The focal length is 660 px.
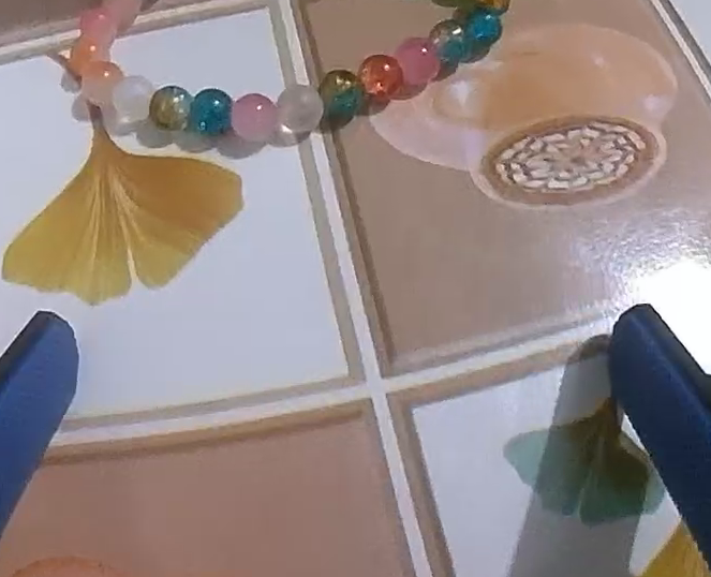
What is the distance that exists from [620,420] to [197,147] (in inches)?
4.00

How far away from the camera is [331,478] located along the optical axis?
0.367ft

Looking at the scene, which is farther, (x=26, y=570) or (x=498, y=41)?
(x=498, y=41)

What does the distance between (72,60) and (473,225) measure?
0.328 ft

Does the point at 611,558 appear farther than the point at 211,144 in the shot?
No

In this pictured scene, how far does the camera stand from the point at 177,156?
13.5 centimetres

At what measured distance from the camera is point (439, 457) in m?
0.113

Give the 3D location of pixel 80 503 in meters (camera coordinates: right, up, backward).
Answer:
(-0.048, -0.041, -0.108)

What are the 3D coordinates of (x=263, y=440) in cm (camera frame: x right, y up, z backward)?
(-1.6, -2.7, -11.4)

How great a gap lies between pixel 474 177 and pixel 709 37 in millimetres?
83

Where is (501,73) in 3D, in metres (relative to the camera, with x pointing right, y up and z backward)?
(0.034, 0.049, -0.143)

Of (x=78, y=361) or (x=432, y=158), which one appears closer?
(x=78, y=361)

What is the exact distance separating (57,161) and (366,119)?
0.228ft

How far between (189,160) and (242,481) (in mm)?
67

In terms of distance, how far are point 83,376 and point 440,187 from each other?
0.080m

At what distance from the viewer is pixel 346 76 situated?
0.135 m

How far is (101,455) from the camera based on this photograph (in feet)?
0.367

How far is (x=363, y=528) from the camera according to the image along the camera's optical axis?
0.109 m

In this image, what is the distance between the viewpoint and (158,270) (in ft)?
0.411

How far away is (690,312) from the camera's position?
0.402 ft

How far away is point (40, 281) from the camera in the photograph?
12.3 cm
